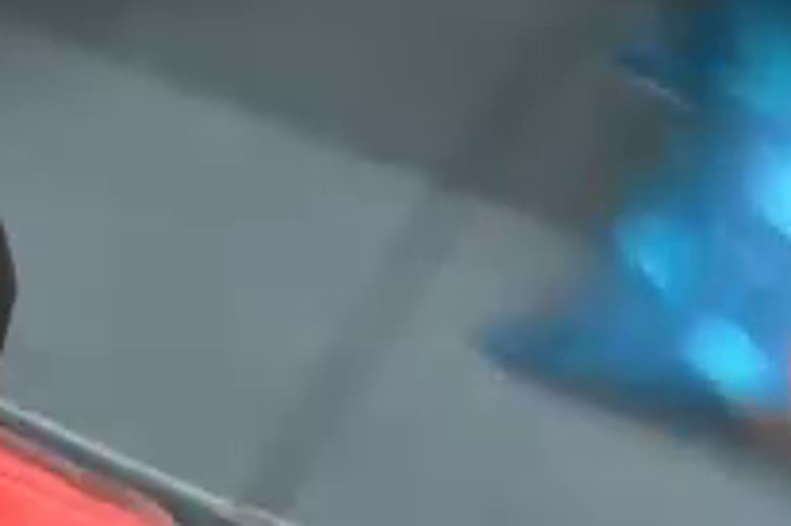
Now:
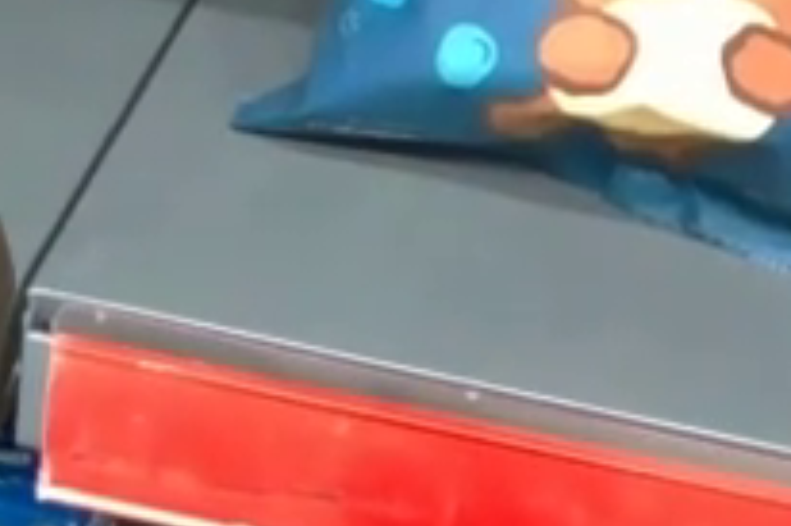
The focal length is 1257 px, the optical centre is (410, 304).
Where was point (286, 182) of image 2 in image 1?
[514, 422]
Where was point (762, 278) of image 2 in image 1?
out of view
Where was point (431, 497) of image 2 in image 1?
out of view
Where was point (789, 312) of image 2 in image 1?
out of view
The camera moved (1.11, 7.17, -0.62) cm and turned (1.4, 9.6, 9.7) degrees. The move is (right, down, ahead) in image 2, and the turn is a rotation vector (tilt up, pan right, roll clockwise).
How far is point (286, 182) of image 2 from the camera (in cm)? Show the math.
In image 1: (514, 422)
Lens distortion: small
With the camera's turn undone = (514, 422) rotated by (-1.4, -9.6, -9.7) degrees = (325, 451)
Shift in y = 451 - 182 = 269 px
Pixels from centre = 451 - 304 = 147 px
Depth = (focal length * move down - pixels from centre * move ahead) / shift = (1257 * 7.17 - 147 * (-0.62)) / 269 = (9012.69 - (-91.14)) / 269 = 9103.83 / 269 = 33.8 cm
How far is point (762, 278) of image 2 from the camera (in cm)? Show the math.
In image 1: out of view, so can't triangulate
Estimated depth ~ 33.4 cm
